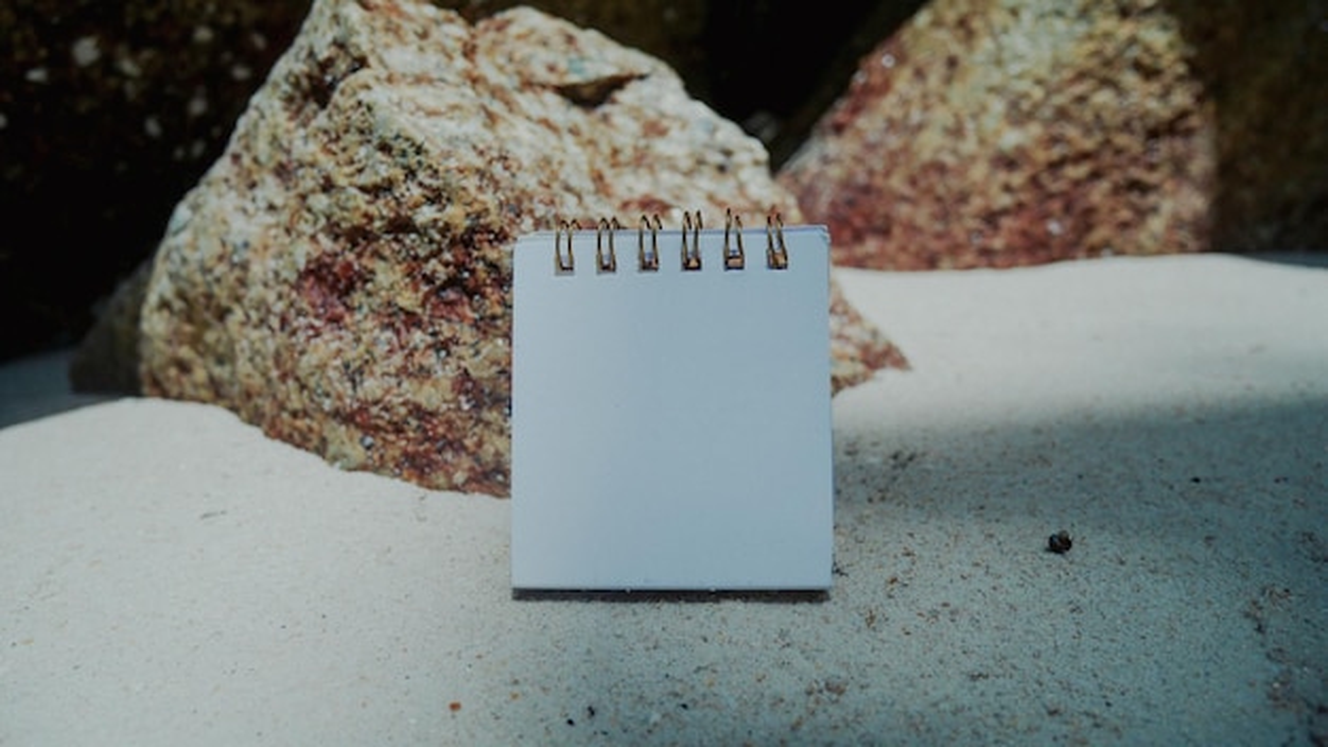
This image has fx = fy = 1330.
object length the metal spiral binding at (654, 245): 4.7cm
3D distance between the metal spiral binding at (654, 245) and the spiral notepad at (673, 410): 3.4cm
the spiral notepad width across: 6.5cm
